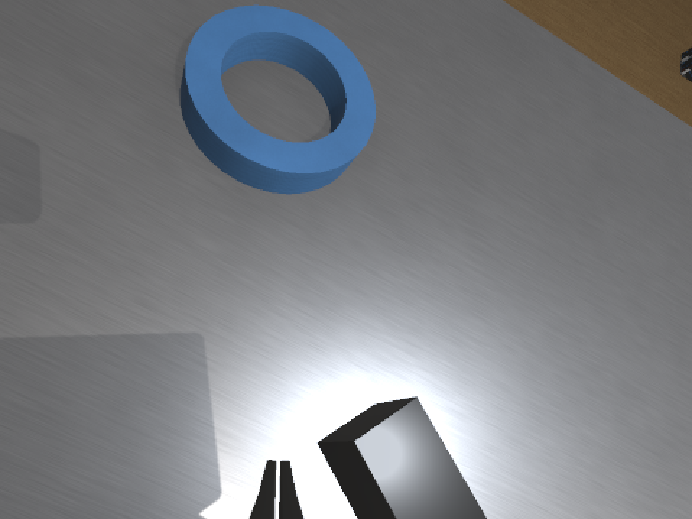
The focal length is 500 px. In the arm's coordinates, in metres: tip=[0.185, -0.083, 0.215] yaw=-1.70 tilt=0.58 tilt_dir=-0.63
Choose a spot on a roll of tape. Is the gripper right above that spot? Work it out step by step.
Roll of tape: at (298, 54)
Going straight down, the gripper lands at: (196, 472)
Offset right in the image ≈ 0.042 m
Offset up in the image ≈ 0.243 m
Image right, in the arm's axes = (cos(yaw), sin(yaw)) = (cos(-1.70), sin(-1.70)) = (-0.129, -0.992)
Image up, in the arm's axes = (-sin(yaw), cos(yaw)) = (0.992, -0.129)
Move = offset right * image right + offset up * image up = 0.042 * (-0.129, -0.992) + 0.243 * (0.992, -0.129) = (0.236, -0.073) m
Target = tip + move = (0.185, -0.083) + (0.236, -0.073) = (0.421, -0.156) m
Distance to move = sqrt(0.236^2 + (-0.073)^2) = 0.247 m
Lined up (within 0.02 m)? 0.247 >= 0.02, so no
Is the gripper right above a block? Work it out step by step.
Block: at (402, 485)
Going straight down, the gripper lands at: (196, 472)
Offset right in the image ≈ 0.080 m
Offset up in the image ≈ -0.004 m
Image right, in the arm's axes = (cos(yaw), sin(yaw)) = (cos(-1.70), sin(-1.70)) = (-0.129, -0.992)
Image up, in the arm's axes = (-sin(yaw), cos(yaw)) = (0.992, -0.129)
Move = offset right * image right + offset up * image up = 0.080 * (-0.129, -0.992) + (-0.004) * (0.992, -0.129) = (-0.014, -0.079) m
Target = tip + move = (0.185, -0.083) + (-0.014, -0.079) = (0.171, -0.162) m
Distance to move = sqrt((-0.014)^2 + (-0.079)^2) = 0.080 m
Lined up (within 0.02 m)? 0.080 >= 0.02, so no
